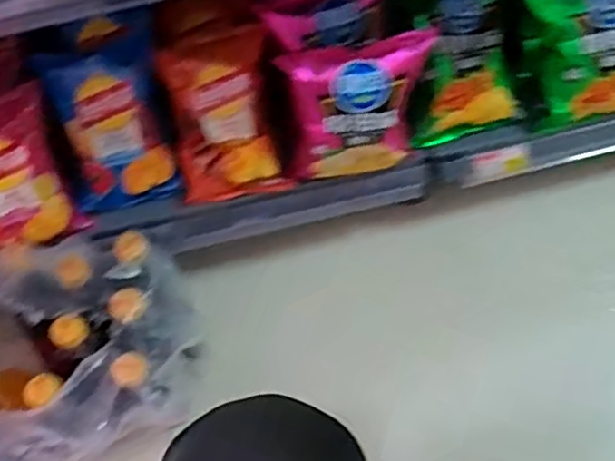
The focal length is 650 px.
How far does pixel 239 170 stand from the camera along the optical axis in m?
0.763

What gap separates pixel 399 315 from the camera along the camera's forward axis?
0.944m

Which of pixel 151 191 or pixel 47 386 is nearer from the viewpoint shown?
pixel 47 386

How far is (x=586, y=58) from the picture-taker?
2.504 feet

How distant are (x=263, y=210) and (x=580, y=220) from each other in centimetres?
55.1

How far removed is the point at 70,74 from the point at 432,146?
1.440 ft

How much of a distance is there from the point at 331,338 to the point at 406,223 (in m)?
0.199

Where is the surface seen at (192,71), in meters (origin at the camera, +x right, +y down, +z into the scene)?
(-0.129, -0.178, 0.733)

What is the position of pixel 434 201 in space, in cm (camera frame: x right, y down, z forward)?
(18.3, -4.1, 94.0)

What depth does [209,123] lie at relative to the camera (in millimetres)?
744

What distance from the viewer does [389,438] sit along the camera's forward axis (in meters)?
0.915

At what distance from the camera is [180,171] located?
77.6cm

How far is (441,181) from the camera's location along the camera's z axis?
0.820 metres

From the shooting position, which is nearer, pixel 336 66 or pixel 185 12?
pixel 336 66

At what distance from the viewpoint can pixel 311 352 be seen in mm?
945

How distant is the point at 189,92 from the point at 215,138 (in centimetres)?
5.9

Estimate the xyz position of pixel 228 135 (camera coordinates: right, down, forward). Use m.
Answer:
(-0.090, -0.108, 0.746)

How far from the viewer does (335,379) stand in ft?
3.079

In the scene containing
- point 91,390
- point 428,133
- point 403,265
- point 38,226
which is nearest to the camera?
point 91,390

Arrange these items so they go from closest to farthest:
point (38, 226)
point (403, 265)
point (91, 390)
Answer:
point (91, 390)
point (38, 226)
point (403, 265)

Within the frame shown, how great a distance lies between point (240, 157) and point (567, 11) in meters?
0.404
